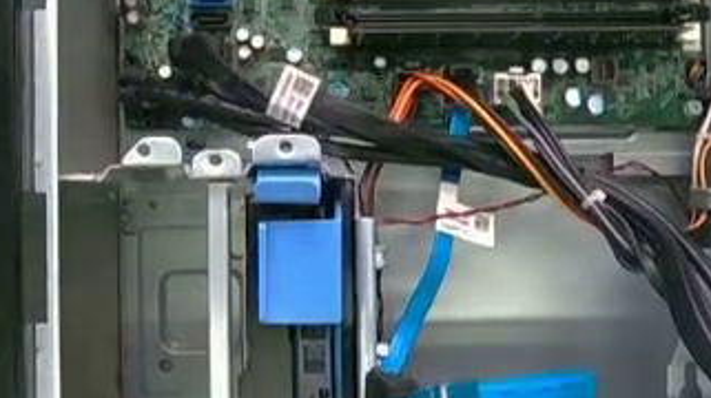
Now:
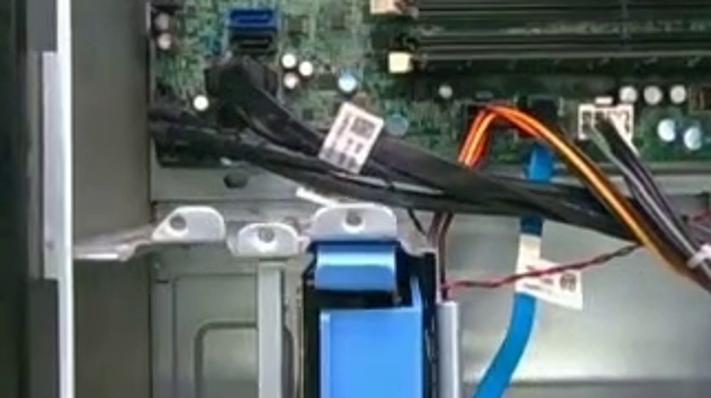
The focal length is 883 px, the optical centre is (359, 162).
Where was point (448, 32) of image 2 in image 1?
[383, 11]
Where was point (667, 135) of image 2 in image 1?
[574, 102]
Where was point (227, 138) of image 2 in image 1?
[187, 97]
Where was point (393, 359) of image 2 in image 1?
[318, 264]
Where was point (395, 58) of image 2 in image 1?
[335, 32]
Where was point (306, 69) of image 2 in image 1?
[258, 42]
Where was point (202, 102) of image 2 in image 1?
[166, 71]
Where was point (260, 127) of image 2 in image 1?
[215, 88]
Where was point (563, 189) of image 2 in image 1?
[478, 143]
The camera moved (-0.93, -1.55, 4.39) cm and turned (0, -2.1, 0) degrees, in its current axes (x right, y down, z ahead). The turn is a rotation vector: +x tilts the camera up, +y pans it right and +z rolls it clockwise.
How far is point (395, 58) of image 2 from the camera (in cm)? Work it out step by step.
Match in image 1: (335, 32)
Lens distortion: small
With the camera's turn undone = (335, 32) rotated by (0, 2.1, 0) degrees = (367, 32)
Disparity in x = 367 - 395 = -28 px
Pixels from centre = 367 - 359 = 8 px
Depth = (focal length * move right - pixels from centre * move ahead) / disparity = (883 * (-0.93) - 8 * 4.39) / (-28) = (-821.19 - 35.12) / (-28) = -856.31 / (-28) = 30.6 cm
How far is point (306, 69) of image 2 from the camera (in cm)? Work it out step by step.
Match in image 1: (258, 42)
Lens distortion: small
With the camera's turn undone = (258, 42) rotated by (0, 2.1, 0) degrees = (291, 42)
Disparity in y = 42 - 69 = -27 px
Pixels from centre = 42 - 162 = -120 px
Depth = (focal length * move down - pixels from centre * move ahead) / disparity = (883 * (-1.55) - (-120) * 4.39) / (-27) = (-1368.65 - (-526.8)) / (-27) = -841.85 / (-27) = 31.2 cm
